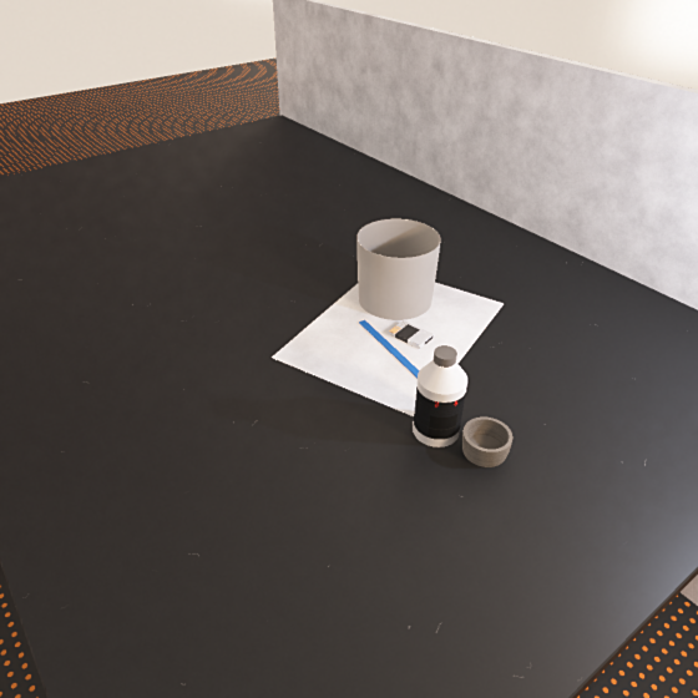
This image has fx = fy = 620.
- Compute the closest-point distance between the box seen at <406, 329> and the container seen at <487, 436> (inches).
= 8
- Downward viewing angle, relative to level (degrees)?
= 38
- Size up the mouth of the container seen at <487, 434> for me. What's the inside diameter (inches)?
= 2
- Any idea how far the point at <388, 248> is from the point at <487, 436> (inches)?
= 18
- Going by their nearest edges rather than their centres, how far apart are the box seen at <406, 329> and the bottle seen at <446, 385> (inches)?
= 6
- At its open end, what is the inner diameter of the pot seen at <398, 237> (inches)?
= 6
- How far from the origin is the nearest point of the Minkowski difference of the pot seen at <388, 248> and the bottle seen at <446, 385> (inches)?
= 9
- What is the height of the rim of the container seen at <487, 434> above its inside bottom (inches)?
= 1
